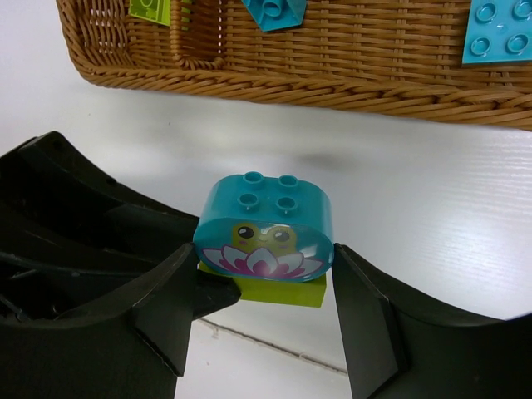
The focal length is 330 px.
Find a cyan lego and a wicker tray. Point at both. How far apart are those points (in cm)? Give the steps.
Cyan lego: at (272, 14), depth ~ 21.9 cm
Wicker tray: at (368, 56), depth ~ 21.8 cm
Gap in the image plane ~ 7.1 cm
Depth gap = 21.9 - 21.8 = 0.1 cm
Distance = sqrt(gap in the image plane**2 + depth gap**2) = sqrt(7.1**2 + 0.1**2) = 7.1 cm
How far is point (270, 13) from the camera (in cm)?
21.9
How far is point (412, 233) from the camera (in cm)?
24.1
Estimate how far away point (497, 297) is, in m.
0.23
